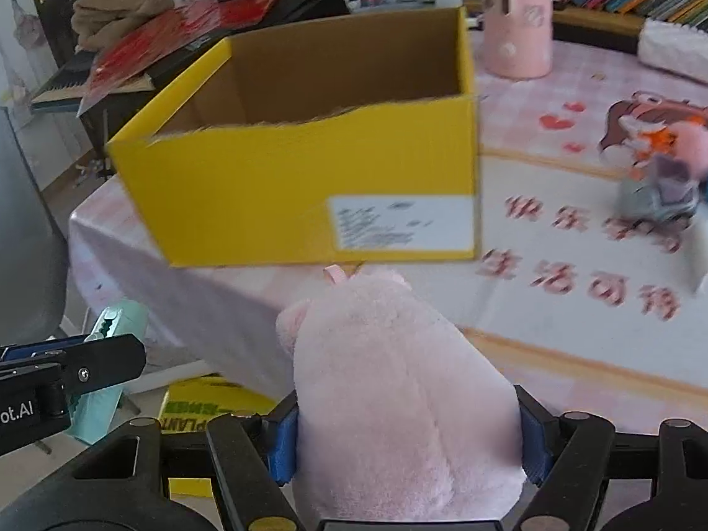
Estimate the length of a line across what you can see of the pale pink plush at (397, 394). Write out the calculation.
Physical span ≈ 5.6 cm
Opposite edges: (298, 402), (511, 385)
Apparent span = √((511 − 298)² + (402 − 385)²) = 214 px
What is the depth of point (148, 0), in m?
0.850
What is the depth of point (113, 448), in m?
0.073
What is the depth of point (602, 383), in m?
0.230
